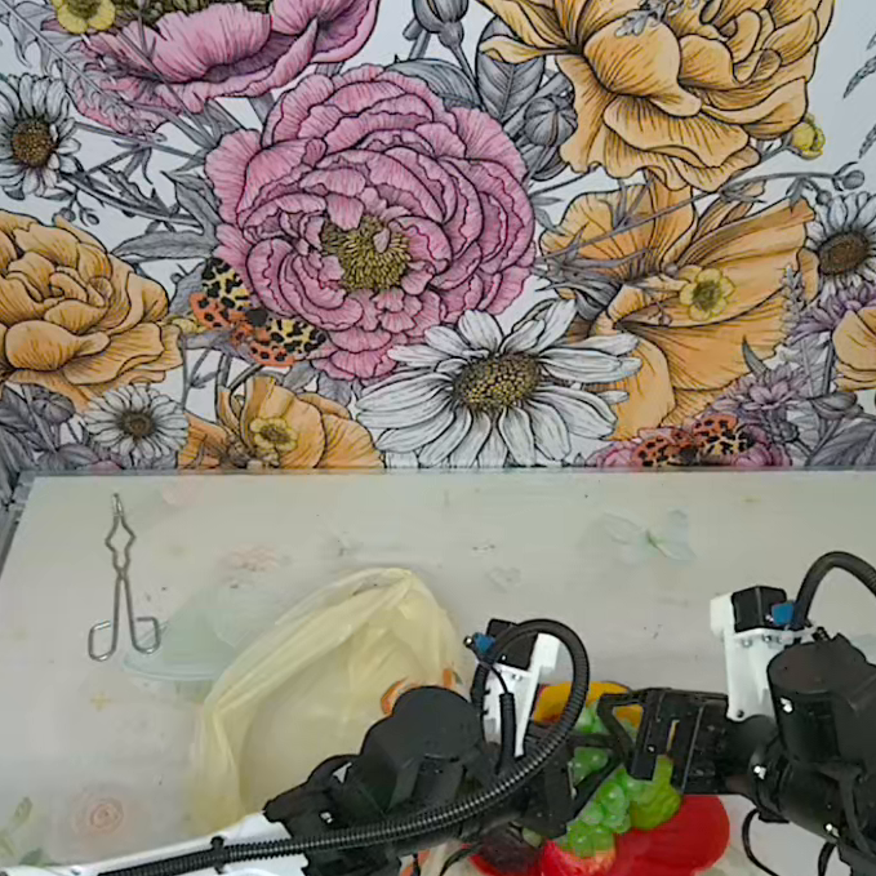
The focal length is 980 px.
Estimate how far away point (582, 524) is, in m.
1.199
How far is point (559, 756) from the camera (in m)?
0.666
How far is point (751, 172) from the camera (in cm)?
97.8
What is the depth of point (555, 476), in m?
1.279
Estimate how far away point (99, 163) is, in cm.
96.9
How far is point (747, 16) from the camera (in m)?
0.867
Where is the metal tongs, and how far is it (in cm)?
(119, 539), 117.9 cm
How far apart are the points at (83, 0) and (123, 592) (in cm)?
58.8
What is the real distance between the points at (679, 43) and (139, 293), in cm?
60.6
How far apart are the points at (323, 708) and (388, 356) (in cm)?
41.8
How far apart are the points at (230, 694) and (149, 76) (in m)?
0.576
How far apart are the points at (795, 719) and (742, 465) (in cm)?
77.1
